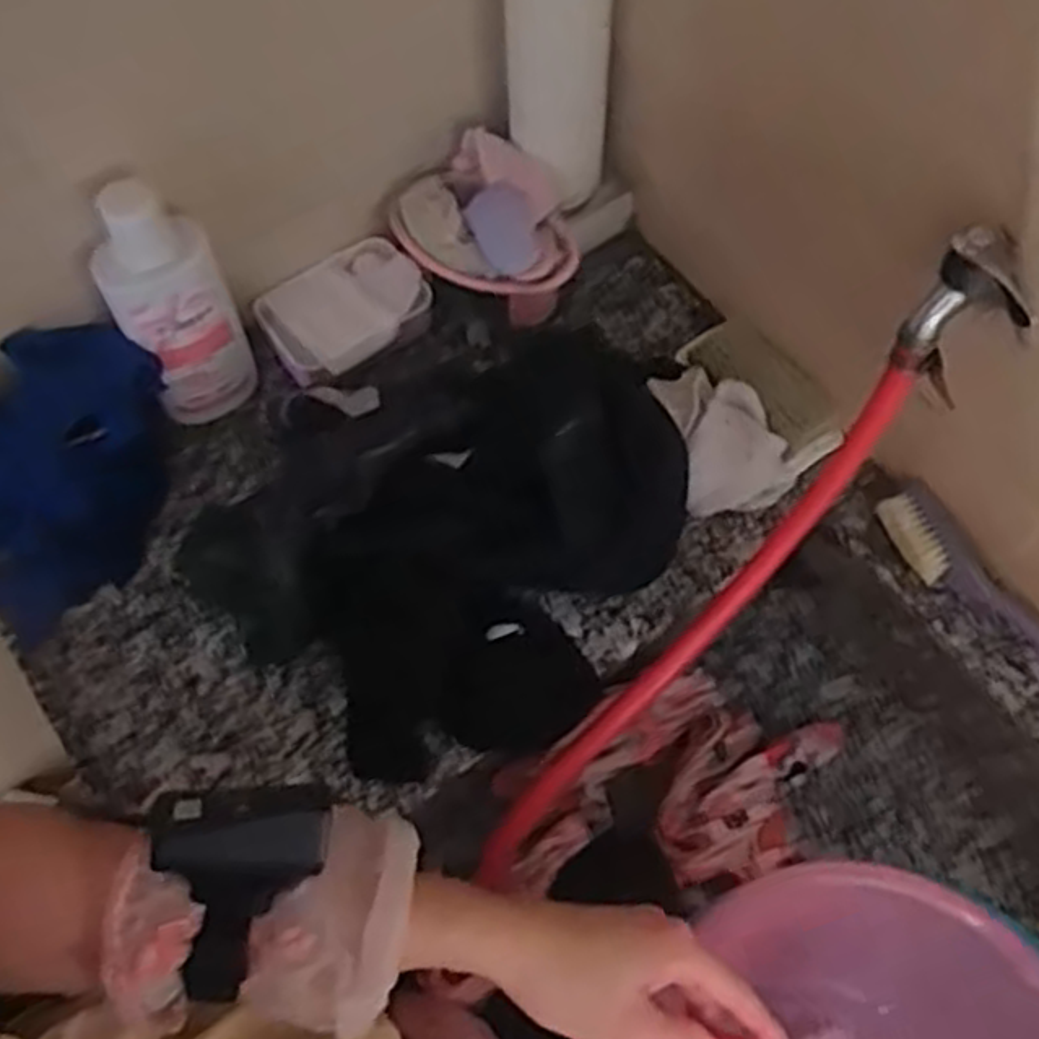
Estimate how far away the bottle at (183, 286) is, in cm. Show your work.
Edge pixels: (112, 180), (228, 414)
Actual span ≈ 18.3 cm
Apparent span = √((228 - 112)² + (414 - 180)²) = 261 px
Focal length ≈ 1100 px
Depth = focal length · actual span / apparent span = 1100 · 18.3 / 261 = 77.1 cm
